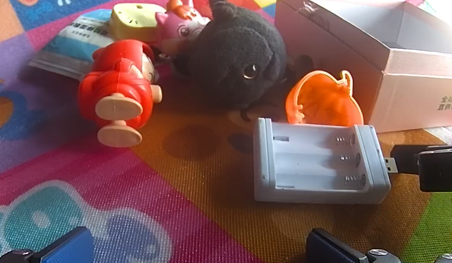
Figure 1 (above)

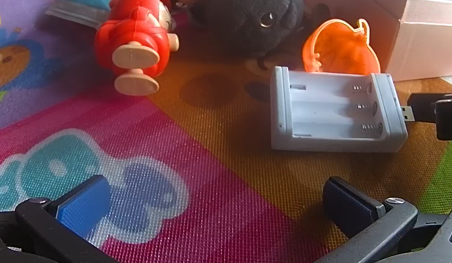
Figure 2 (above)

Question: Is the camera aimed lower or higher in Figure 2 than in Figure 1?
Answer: lower

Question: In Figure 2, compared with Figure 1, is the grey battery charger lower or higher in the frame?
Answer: higher

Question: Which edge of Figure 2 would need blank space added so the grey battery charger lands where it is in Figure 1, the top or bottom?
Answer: top

